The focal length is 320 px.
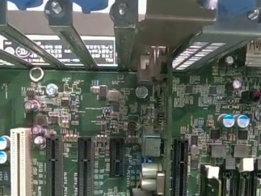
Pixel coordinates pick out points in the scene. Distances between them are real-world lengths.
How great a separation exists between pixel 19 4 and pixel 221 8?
0.06 m

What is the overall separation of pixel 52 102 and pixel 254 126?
0.13 meters

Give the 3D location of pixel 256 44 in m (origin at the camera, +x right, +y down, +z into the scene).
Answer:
(0.076, -0.032, 0.196)

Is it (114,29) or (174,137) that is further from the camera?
(174,137)

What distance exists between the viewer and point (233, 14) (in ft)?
0.32

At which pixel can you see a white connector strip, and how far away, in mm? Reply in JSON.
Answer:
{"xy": [19, 192], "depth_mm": 194}

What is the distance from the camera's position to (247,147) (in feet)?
0.68

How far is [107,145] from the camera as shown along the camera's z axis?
0.682 feet

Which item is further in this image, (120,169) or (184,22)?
(120,169)

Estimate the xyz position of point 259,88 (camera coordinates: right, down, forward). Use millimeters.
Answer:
(85, -6, 212)

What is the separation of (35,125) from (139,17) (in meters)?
0.13

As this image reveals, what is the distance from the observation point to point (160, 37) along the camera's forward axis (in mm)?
114

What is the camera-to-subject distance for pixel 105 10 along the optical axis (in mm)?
102

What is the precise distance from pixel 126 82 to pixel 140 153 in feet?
0.15

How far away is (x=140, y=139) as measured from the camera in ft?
0.68

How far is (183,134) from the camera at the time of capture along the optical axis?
20.9 centimetres

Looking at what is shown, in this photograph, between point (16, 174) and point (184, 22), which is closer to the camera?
point (184, 22)

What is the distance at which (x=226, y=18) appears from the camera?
0.331 ft
